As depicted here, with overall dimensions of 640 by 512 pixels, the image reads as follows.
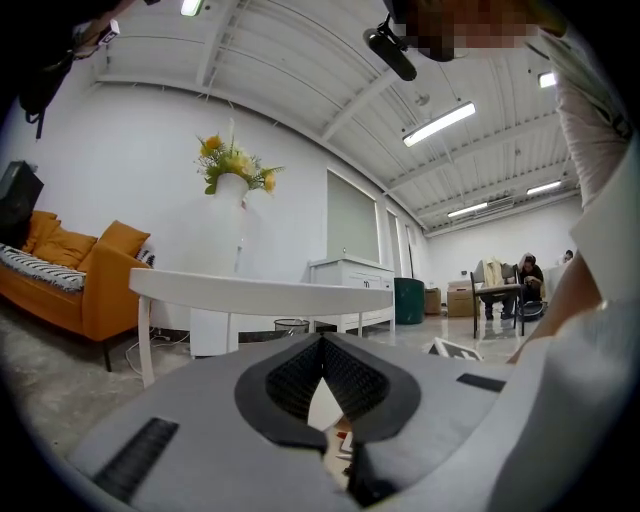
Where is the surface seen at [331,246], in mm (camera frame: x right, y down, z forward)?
(150, -125, 2035)

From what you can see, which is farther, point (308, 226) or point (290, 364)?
point (308, 226)

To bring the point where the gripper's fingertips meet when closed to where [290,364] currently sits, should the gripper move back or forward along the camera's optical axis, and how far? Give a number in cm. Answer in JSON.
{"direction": "back", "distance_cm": 4.1}

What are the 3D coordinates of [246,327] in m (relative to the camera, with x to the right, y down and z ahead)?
(-0.625, 0.609, 1.130)

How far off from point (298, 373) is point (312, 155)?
8.478 feet

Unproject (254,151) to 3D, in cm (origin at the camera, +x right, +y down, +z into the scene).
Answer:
(-77.5, -122.7, 148.2)

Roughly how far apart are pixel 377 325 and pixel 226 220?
2254 millimetres

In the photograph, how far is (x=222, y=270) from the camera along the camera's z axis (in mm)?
251

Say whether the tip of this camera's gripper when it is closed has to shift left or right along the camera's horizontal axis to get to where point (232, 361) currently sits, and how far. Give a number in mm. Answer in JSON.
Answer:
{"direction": "left", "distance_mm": 51}

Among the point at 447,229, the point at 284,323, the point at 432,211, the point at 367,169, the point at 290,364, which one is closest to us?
the point at 290,364

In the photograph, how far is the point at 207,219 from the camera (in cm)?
24.7

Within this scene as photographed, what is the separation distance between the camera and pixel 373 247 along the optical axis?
2.733 metres

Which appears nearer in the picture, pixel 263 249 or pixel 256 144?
pixel 263 249

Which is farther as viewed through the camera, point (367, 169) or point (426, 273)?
point (426, 273)

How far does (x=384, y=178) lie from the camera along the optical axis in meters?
2.984

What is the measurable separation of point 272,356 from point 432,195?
4694mm

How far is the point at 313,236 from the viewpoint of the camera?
5.858ft

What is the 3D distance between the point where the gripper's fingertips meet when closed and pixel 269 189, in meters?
0.351

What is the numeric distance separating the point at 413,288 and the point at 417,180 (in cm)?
256.9

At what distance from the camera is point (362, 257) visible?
244.1 centimetres

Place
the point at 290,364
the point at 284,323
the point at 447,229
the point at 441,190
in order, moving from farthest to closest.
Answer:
the point at 447,229 > the point at 441,190 > the point at 284,323 > the point at 290,364

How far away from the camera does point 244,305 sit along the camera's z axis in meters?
0.108

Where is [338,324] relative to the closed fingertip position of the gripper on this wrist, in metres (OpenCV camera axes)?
(0.139, 0.511, 1.055)

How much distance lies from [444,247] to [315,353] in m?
5.845

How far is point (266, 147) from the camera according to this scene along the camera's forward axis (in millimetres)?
1593

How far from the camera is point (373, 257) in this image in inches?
104.99

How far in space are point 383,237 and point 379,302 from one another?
3.088m
